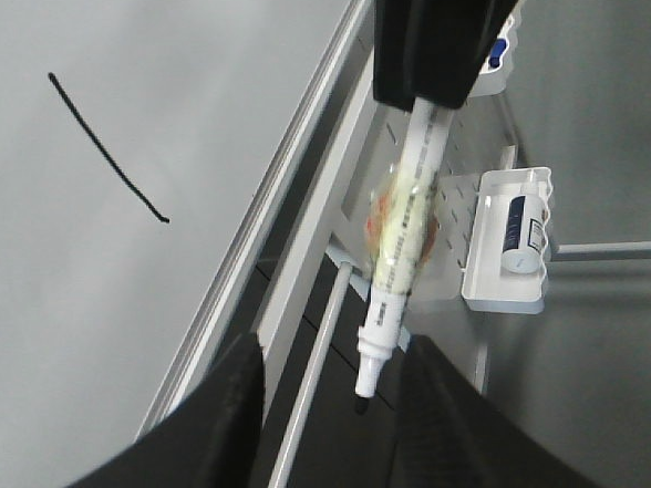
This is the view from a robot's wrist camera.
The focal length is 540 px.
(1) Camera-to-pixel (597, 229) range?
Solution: about 110.6 cm
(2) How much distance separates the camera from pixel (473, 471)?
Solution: about 8.0 cm
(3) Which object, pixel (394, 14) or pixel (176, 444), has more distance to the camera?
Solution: pixel (394, 14)
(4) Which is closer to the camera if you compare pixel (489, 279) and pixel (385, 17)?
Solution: pixel (385, 17)
